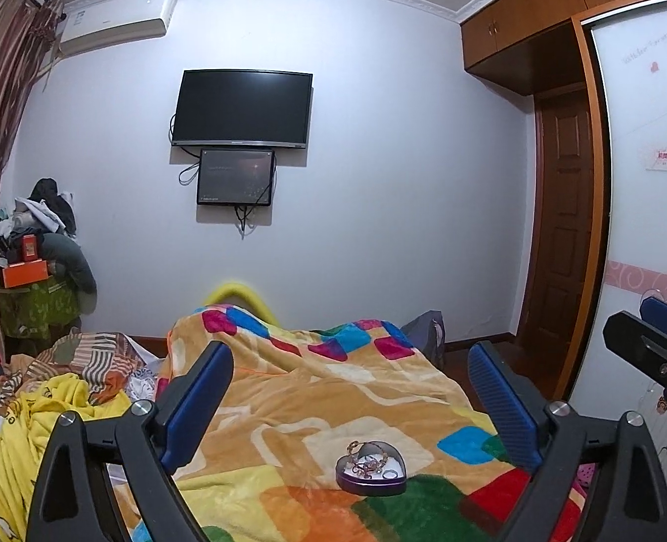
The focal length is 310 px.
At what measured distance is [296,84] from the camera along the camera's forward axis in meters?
1.40

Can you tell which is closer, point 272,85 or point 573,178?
point 272,85

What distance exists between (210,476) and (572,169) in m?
2.34

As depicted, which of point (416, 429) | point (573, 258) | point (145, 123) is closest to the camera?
point (416, 429)

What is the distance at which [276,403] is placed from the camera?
54.1 centimetres

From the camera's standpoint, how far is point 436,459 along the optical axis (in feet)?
1.30

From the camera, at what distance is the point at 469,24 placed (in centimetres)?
145.3

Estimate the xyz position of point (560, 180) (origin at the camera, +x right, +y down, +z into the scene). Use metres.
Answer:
(1.582, -0.622, 1.620)

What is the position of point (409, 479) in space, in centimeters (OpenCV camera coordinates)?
(10.5, 30.6, 35.7)

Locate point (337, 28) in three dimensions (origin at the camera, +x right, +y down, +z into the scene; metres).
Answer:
(0.000, -1.468, 1.421)

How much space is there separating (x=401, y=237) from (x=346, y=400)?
1.36 m

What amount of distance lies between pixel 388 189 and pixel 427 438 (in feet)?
4.84

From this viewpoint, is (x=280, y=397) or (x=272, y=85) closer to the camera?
(x=280, y=397)

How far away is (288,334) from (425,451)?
0.68 meters

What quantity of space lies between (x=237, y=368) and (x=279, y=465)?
378 millimetres

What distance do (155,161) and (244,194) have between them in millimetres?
565

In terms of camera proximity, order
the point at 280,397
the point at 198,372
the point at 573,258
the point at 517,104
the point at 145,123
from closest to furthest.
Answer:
the point at 198,372 < the point at 280,397 < the point at 145,123 < the point at 573,258 < the point at 517,104

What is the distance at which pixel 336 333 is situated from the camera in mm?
1045

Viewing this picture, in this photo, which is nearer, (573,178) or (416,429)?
(416,429)

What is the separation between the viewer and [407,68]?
1567 millimetres

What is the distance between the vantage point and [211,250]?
154.8cm

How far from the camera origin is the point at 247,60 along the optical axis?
4.469 ft

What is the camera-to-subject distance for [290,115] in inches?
56.30
